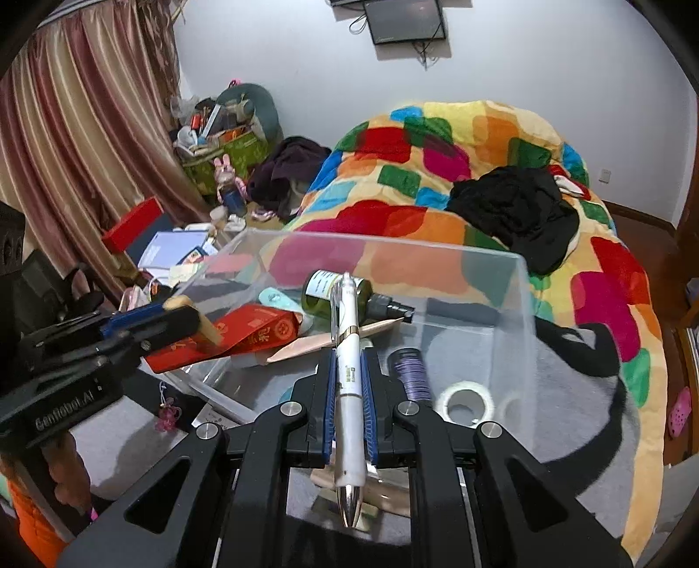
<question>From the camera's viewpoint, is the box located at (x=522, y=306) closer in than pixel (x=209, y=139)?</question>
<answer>Yes.</answer>
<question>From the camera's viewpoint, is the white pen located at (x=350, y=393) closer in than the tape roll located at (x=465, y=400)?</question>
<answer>Yes.</answer>
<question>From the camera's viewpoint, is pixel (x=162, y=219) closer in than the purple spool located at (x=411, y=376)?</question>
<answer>No.</answer>
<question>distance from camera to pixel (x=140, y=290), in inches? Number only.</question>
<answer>25.5</answer>
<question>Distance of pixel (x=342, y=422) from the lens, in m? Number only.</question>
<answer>0.093</answer>
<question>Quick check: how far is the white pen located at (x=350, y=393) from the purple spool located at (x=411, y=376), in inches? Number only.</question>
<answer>3.0</answer>
